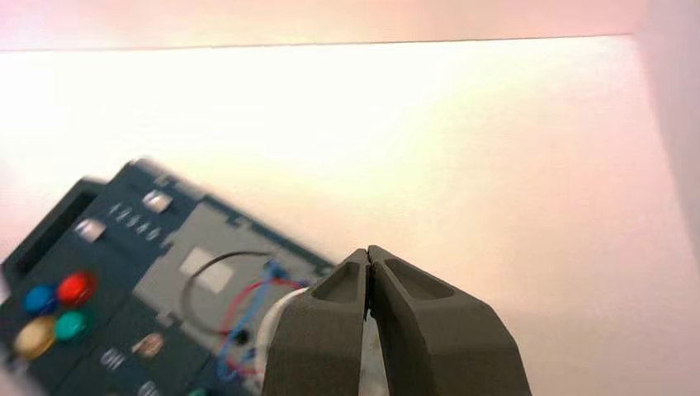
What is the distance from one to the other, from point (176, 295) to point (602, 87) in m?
0.520

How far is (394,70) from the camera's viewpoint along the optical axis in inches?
18.58

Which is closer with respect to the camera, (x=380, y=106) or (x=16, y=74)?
(x=380, y=106)

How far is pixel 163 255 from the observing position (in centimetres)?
32.1

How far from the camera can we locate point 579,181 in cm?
37.9

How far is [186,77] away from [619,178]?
1.770 ft

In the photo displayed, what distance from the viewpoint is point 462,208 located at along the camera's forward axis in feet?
1.269

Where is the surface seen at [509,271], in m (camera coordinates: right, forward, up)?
(0.164, 0.353, -0.074)

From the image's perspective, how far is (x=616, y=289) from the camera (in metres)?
0.332

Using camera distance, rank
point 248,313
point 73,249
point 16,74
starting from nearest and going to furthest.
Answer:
point 248,313 < point 73,249 < point 16,74

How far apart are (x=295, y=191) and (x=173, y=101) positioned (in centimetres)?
20.7

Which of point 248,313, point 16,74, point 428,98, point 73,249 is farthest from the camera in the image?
point 16,74

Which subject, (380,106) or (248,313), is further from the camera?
(380,106)

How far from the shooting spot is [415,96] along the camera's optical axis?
450 millimetres

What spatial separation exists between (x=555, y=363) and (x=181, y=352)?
326mm

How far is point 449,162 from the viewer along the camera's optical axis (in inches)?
16.20

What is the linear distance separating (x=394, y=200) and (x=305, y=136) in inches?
5.61

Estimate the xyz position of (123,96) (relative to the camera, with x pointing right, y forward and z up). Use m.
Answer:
(-0.308, 0.478, 0.142)

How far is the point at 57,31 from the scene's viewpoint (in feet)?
1.594

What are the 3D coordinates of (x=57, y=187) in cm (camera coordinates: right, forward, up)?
(-34.8, 41.7, 1.3)

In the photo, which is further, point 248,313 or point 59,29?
point 59,29

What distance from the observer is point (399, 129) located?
436mm

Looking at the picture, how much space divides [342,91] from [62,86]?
404mm
